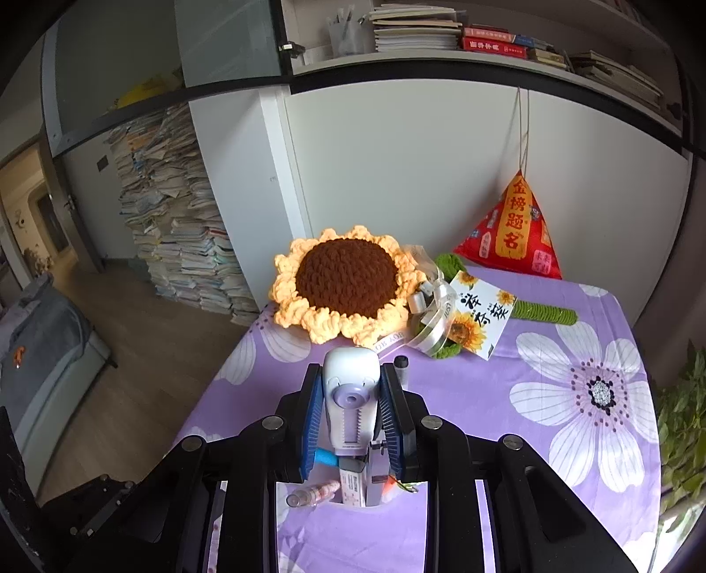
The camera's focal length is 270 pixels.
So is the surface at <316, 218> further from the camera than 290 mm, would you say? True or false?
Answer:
true
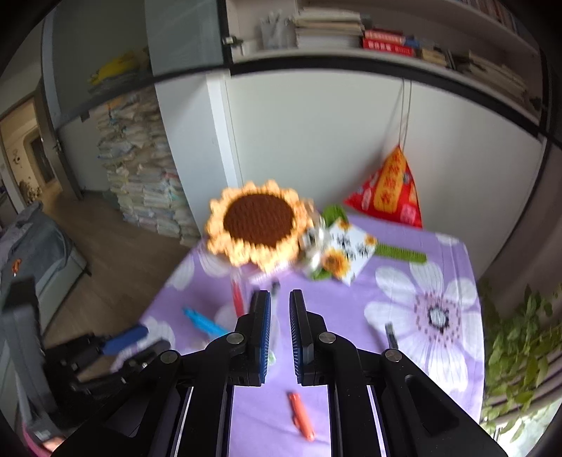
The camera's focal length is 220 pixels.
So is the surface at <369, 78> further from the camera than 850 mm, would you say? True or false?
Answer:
false
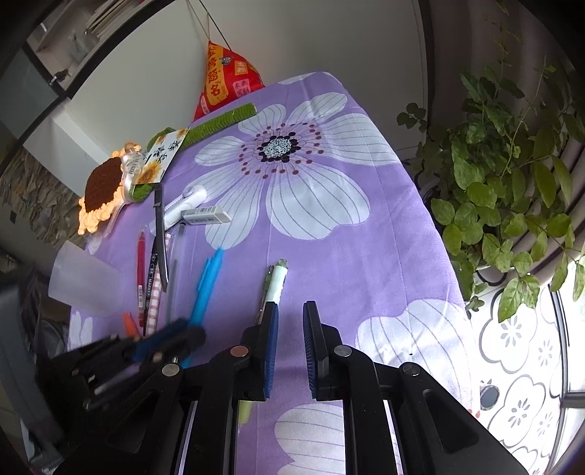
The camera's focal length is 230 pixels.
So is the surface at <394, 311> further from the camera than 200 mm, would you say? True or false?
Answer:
false
